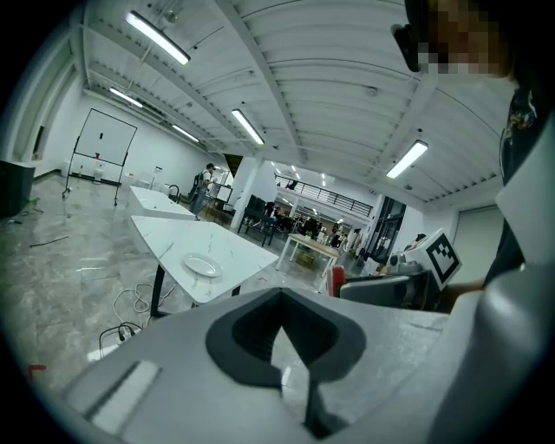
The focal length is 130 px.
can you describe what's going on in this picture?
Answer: it's a fisheye view of a big indoor workspace with a shiny grey floor, white tables and strip lights on the ceiling. the dark gripper is in front, and someone with a blurred face is close by on the right. more people and tables are visible farther back.
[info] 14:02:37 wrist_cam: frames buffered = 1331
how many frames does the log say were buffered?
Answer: 1331 frames
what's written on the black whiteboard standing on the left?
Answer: the board on the left is actually white, not black.
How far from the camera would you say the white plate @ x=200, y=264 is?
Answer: 1.5 ft
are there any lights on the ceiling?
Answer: yes, there are several long lights up there.
